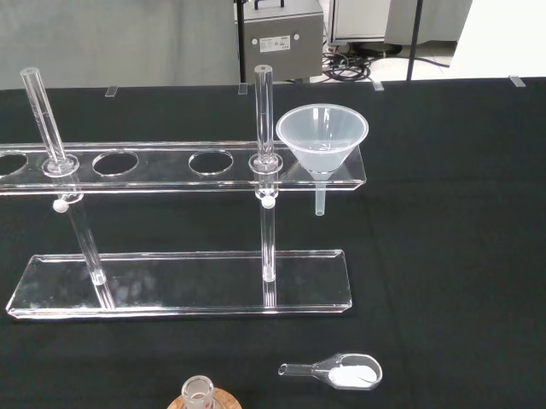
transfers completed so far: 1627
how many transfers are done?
1627 transfers
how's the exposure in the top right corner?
blown out, nearly pure white
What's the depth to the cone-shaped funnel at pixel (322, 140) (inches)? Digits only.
21.4
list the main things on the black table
clear rack, plastic funnel, scoop with white contents, glass vessel on a round base
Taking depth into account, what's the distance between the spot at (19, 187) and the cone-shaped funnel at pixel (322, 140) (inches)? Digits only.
11.9
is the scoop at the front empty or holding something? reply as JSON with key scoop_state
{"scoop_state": "holding something"}
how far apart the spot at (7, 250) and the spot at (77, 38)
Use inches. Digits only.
41.8
